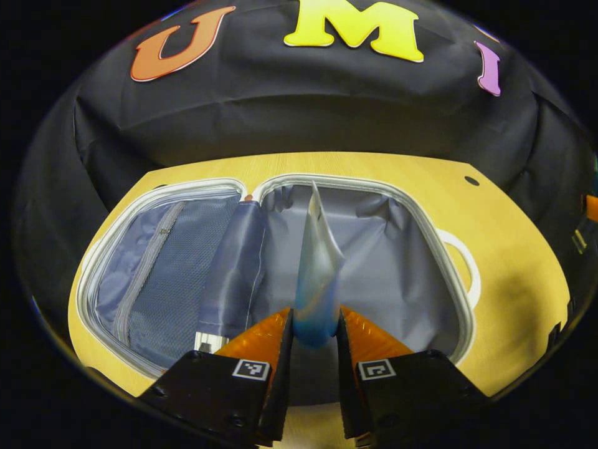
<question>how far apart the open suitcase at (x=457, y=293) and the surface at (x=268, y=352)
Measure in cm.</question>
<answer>~15.8cm</answer>
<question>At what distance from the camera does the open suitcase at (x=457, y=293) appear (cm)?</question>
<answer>~12.2cm</answer>
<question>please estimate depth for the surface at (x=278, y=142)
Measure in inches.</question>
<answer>~18.3in</answer>
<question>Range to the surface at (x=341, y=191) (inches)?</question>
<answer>~10.3in</answer>
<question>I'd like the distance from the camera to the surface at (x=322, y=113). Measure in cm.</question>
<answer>~41.0cm</answer>
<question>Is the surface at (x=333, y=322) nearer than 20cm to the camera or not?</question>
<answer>Yes</answer>
